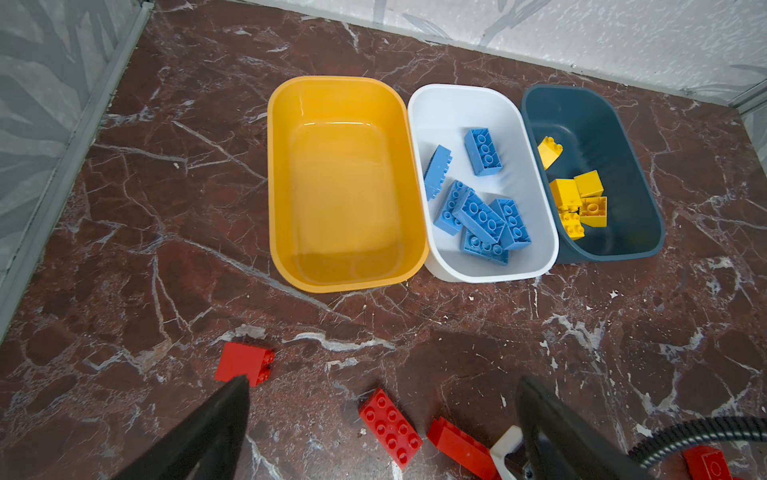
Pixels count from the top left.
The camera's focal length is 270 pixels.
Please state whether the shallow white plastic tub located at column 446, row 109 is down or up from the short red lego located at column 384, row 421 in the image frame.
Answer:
Up
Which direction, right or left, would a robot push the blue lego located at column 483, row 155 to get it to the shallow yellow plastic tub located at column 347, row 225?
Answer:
Left
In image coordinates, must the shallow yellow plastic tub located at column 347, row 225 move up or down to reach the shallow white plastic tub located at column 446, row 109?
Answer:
Up
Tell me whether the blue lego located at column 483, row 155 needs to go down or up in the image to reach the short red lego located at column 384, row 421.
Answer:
Down
